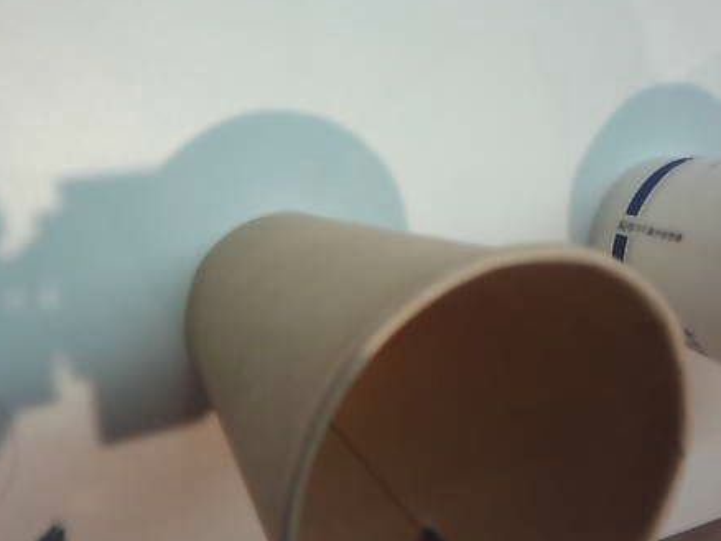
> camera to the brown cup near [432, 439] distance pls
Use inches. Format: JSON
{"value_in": 6.9}
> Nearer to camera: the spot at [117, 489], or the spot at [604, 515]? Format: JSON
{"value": "spot at [604, 515]"}
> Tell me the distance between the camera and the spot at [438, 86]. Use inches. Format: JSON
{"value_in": 7.9}
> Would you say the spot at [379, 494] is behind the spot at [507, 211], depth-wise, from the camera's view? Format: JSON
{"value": false}
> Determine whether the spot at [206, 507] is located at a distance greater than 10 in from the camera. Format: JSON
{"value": false}
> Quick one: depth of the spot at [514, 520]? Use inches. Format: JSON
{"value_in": 6.0}
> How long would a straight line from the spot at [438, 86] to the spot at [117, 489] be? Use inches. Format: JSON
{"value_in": 5.3}
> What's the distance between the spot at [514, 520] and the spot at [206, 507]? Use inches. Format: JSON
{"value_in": 3.5}
